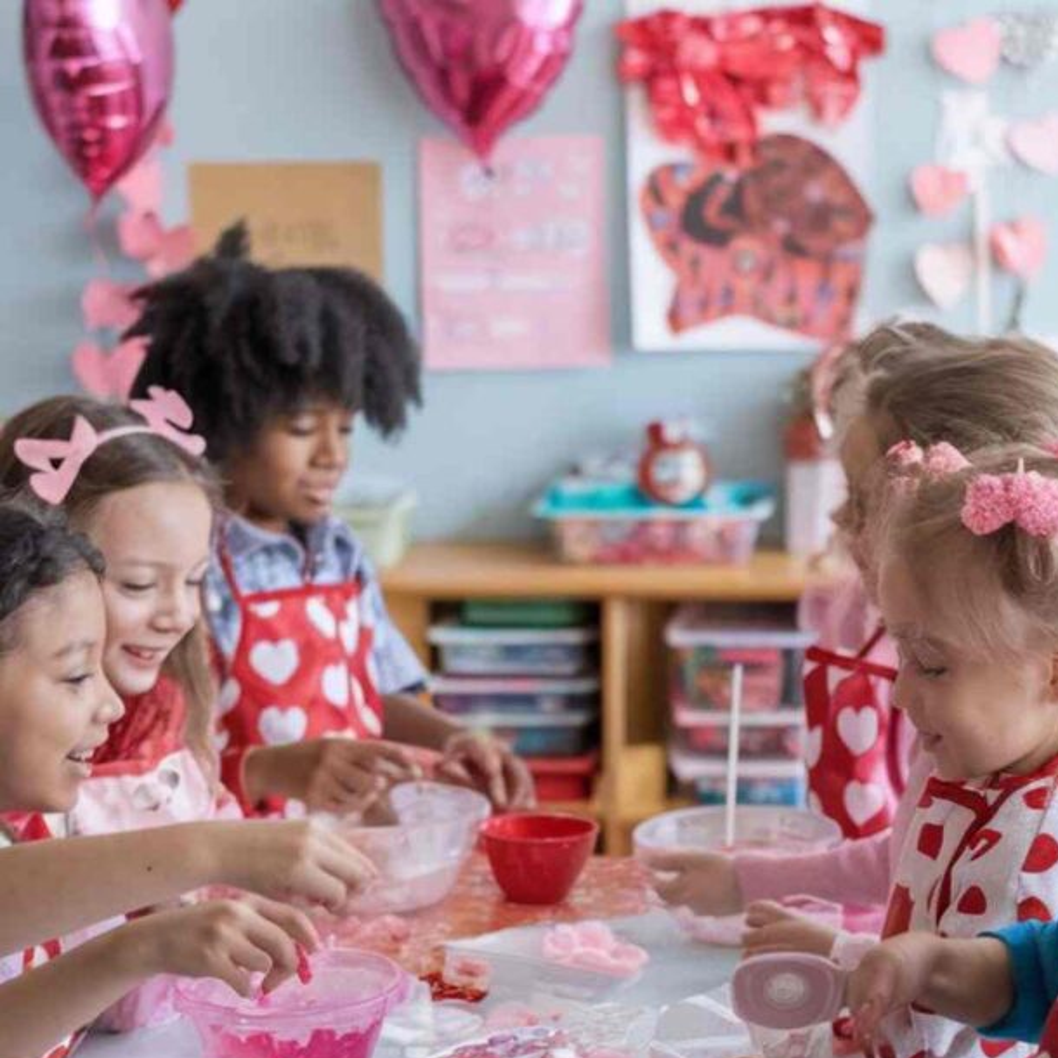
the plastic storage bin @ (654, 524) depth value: 4.16 m
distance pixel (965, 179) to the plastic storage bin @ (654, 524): 0.61 m
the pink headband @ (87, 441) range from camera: 2.41 m
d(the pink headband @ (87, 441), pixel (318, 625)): 0.69 m
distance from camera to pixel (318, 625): 3.09 m
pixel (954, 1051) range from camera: 2.07 m
